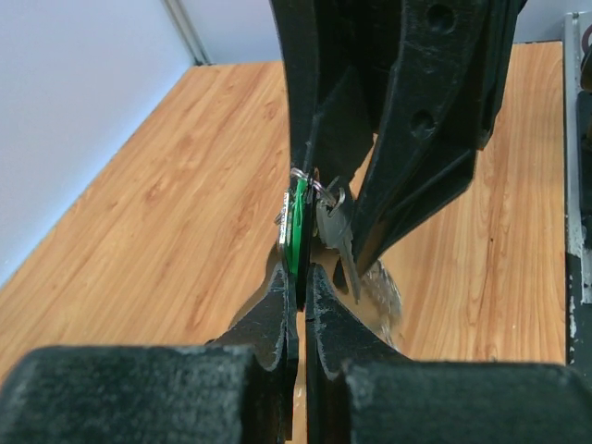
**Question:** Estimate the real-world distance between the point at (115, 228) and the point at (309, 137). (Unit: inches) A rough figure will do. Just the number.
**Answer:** 21

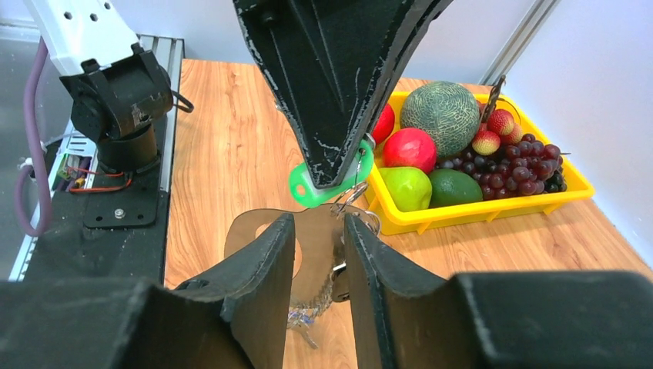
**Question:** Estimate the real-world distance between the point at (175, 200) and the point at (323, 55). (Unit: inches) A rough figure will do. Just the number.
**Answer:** 13

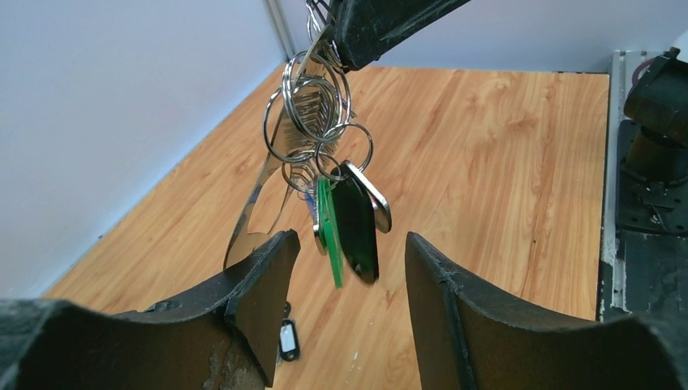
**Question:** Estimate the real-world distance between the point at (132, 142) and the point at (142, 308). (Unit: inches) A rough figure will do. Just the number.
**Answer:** 12

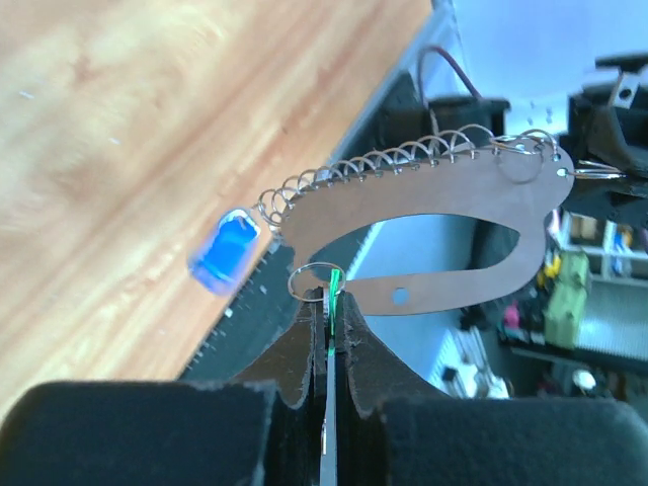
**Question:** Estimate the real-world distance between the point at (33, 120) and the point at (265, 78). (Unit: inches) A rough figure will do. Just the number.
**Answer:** 8

